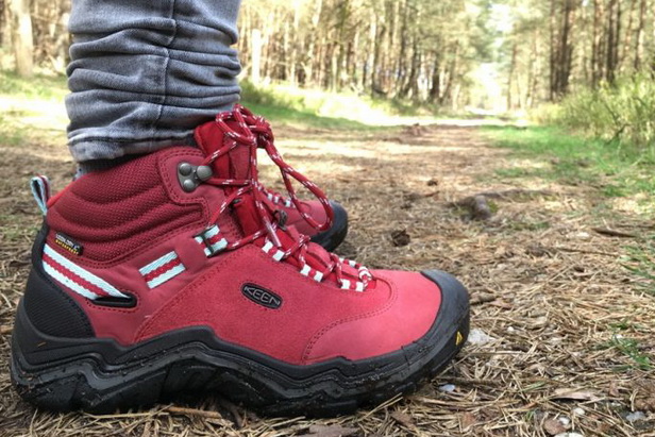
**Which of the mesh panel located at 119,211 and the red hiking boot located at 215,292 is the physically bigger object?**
the red hiking boot

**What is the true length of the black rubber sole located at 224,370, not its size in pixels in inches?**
approx. 11.0 inches

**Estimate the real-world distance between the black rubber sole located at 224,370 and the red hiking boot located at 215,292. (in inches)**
approx. 1.9 inches

